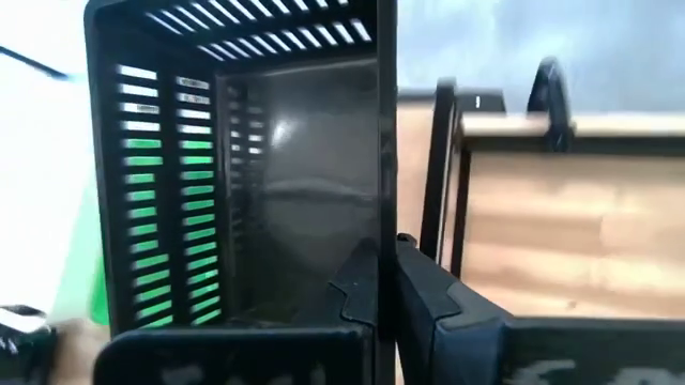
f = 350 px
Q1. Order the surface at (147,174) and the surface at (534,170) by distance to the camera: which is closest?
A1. surface at (147,174)

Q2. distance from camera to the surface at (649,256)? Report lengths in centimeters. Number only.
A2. 31.2

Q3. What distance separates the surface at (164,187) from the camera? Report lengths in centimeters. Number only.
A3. 15.3

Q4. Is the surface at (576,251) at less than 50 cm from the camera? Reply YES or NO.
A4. YES

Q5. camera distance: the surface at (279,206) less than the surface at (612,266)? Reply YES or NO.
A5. YES

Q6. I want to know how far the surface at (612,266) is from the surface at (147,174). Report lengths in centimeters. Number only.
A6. 38.3

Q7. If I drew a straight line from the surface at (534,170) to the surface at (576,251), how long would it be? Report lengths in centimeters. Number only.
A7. 8.9

